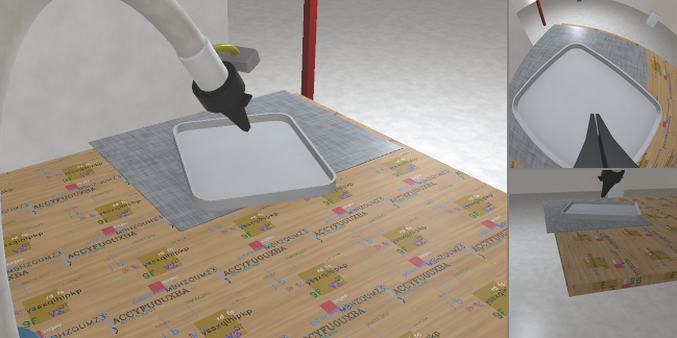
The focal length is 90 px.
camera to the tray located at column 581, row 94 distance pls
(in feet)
0.6 ft
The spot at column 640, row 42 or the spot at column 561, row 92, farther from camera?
The spot at column 640, row 42
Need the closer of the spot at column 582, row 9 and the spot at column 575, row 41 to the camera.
The spot at column 575, row 41
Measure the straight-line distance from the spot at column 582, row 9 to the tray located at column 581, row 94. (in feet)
8.1 ft
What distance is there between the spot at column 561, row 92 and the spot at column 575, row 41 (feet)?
0.5 ft
